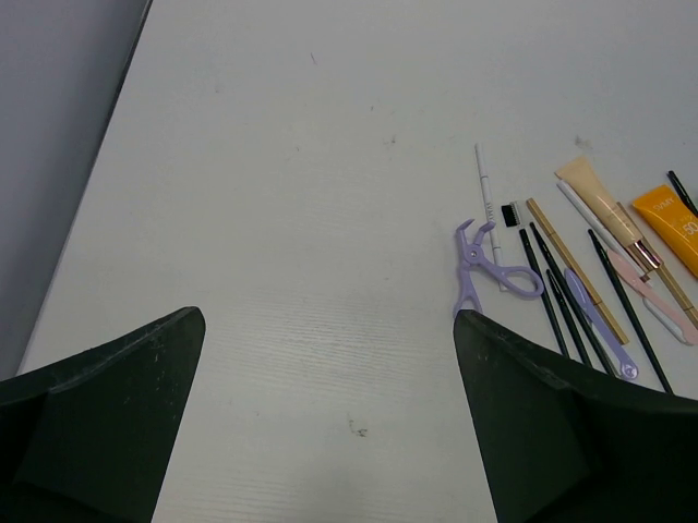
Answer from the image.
Relative to the beige tube located at 578,173, is the gripper on the right or the left in this photo?
A. left B. right
A
with the gripper stationary, does the white pencil located at 478,149 need to move left to line up with it?
A. Yes B. No
A
